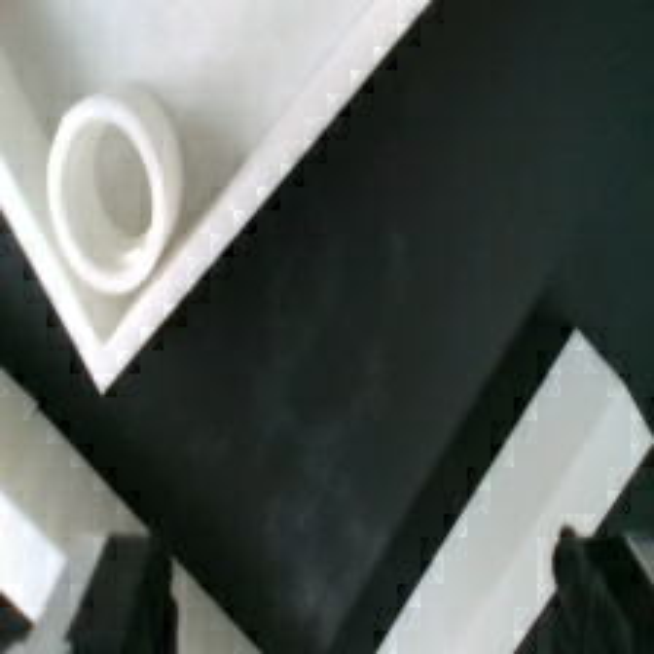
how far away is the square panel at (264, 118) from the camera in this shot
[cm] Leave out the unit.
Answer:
15.7
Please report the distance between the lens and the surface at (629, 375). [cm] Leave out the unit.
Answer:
19.6
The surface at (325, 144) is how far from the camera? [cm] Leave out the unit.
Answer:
16.3
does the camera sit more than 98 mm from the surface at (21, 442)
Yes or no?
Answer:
Yes
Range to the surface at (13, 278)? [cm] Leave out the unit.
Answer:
16.2
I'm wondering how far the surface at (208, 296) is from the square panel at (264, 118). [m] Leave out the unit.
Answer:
0.043
